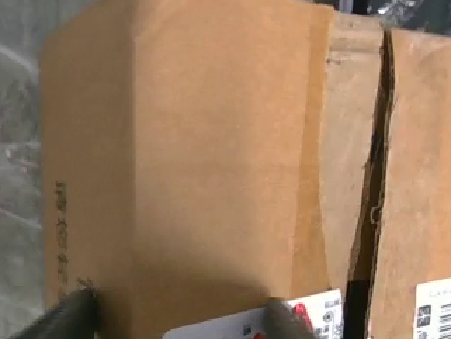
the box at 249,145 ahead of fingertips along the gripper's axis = 0.02 m
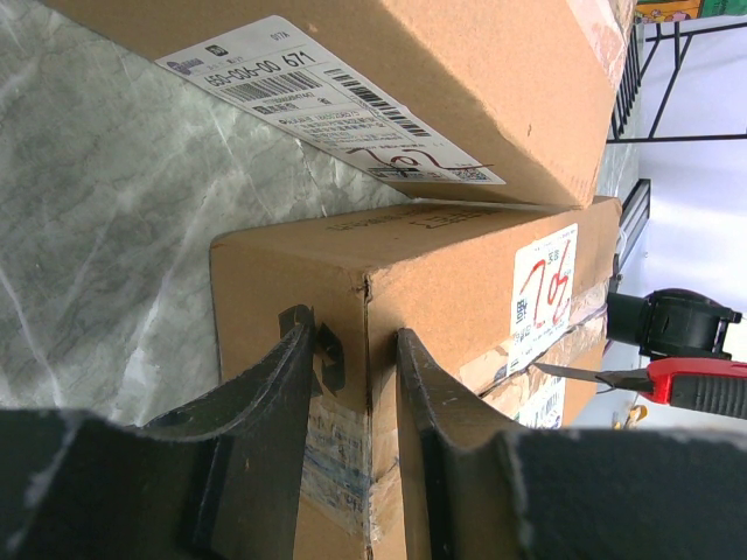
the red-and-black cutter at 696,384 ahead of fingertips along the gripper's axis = 0.01 m
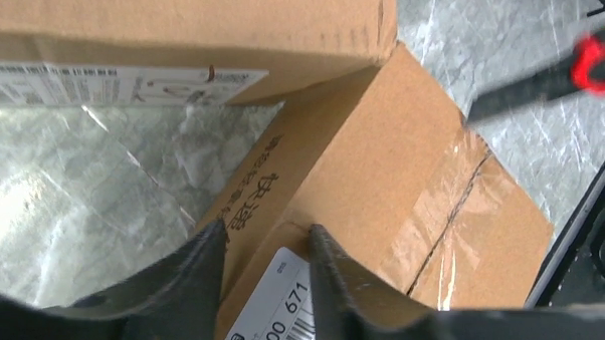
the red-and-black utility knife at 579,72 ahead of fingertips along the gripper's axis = 0.05 m
